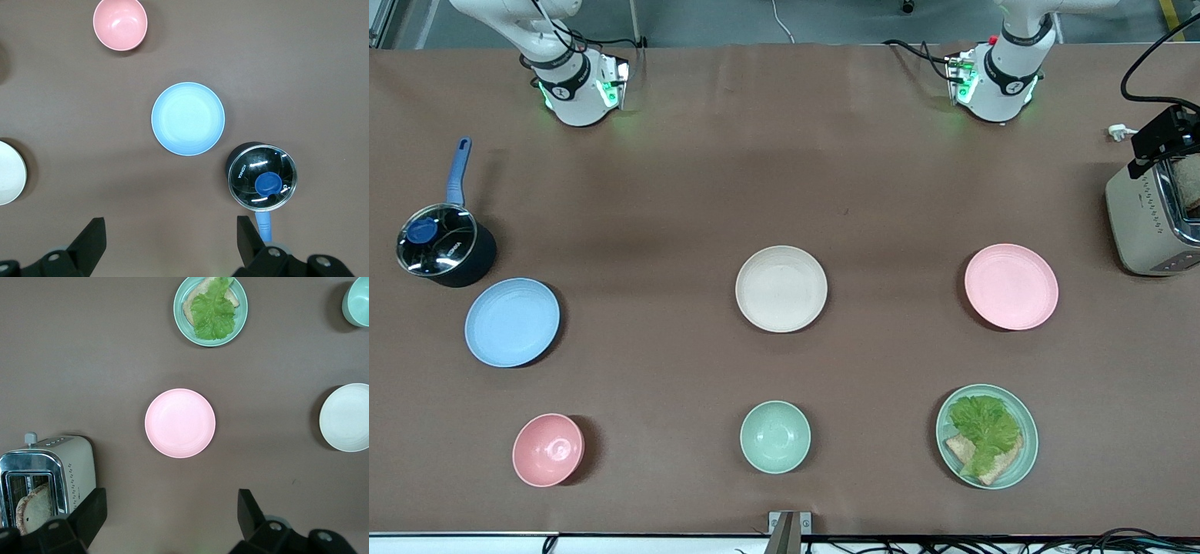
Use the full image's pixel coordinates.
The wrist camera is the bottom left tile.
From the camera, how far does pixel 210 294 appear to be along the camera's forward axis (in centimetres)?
57.7

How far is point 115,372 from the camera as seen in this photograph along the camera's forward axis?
0.637m

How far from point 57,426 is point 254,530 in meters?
0.685

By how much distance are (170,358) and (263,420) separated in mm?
327

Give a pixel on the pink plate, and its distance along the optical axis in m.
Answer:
(180, 422), 0.652 m

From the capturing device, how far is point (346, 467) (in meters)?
0.677

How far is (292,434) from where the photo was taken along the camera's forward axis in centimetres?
66.2

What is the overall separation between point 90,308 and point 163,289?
0.209 metres

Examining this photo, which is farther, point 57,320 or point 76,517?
point 57,320

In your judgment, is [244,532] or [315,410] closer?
[244,532]

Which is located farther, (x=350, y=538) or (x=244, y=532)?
(x=350, y=538)

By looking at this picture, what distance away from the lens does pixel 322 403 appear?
2.132 feet

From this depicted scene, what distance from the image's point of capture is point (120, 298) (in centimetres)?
60.9

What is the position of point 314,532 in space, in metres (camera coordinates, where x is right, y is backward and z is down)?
(0.058, -0.099, 0.052)

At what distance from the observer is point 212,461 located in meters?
0.674

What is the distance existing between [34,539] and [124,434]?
0.572 m

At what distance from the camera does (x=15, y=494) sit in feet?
1.683

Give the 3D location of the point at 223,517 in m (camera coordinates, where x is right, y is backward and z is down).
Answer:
(0.116, -0.697, 0.311)
